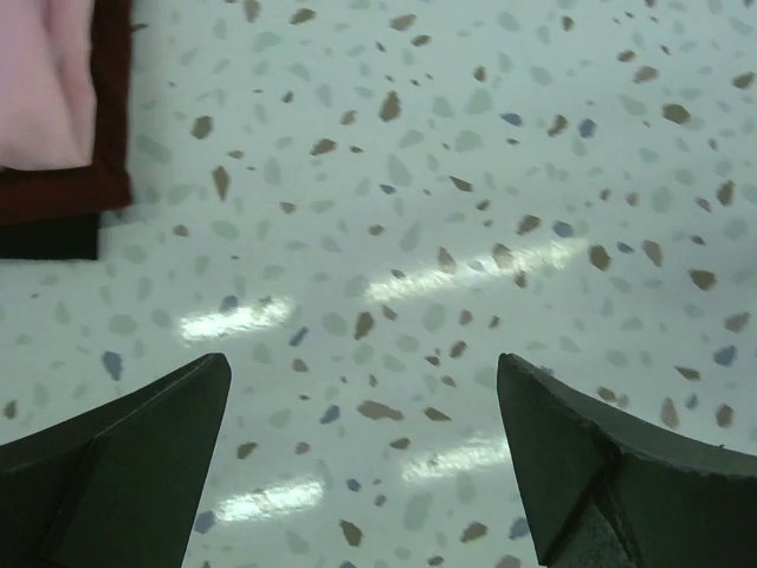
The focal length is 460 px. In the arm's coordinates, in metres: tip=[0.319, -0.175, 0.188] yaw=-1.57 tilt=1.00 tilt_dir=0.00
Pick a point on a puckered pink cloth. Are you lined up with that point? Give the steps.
Puckered pink cloth: pixel (49, 101)
Where the gripper would land if lowered vertically: (369, 362)
Error right in the picture: about -0.181 m
Error up in the picture: about 0.145 m
Picture right, in the arm's axes = (cos(yaw), sin(yaw)) = (cos(-1.57), sin(-1.57)) = (0.001, -1.000)
Picture up, in the arm's axes = (-sin(yaw), cos(yaw)) = (1.000, 0.001)
Move = error right * picture right + error up * picture up = -0.181 * (0.001, -1.000) + 0.145 * (1.000, 0.001) = (0.145, 0.181) m
Goal = tip + move = (0.319, -0.175) + (0.145, 0.181) = (0.464, 0.006) m
Length of the move = sqrt(0.145^2 + 0.181^2) = 0.232 m
Lined up (within 0.02 m)? 0.232 >= 0.02, so no
